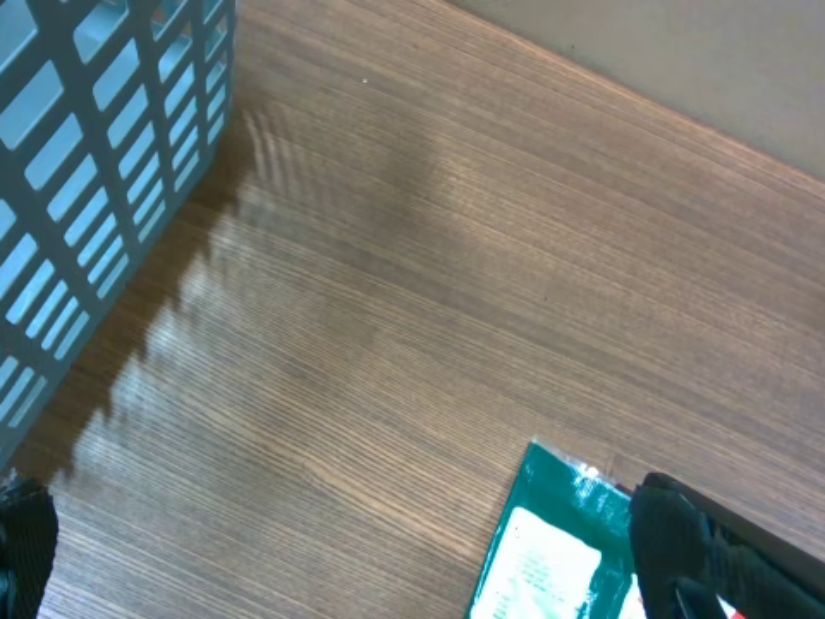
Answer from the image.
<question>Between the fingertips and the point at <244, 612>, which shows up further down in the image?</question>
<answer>the point at <244, 612></answer>
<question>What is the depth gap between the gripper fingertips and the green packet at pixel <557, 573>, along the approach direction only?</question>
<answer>137 mm</answer>
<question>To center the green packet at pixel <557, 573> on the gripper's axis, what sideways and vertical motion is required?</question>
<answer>114 mm to the right, 188 mm down</answer>
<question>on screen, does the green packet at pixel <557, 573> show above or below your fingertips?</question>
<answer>below</answer>
